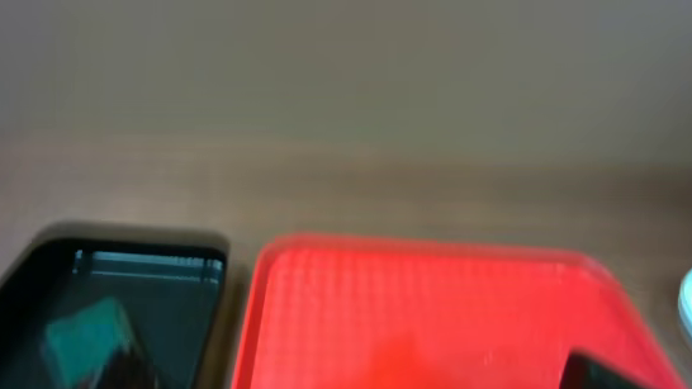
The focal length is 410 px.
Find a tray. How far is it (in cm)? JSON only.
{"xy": [411, 337], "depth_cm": 39.6}
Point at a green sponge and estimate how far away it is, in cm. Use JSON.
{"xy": [84, 336], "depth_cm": 33.0}
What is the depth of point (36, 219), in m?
0.46
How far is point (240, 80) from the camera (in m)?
0.56
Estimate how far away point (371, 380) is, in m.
0.36
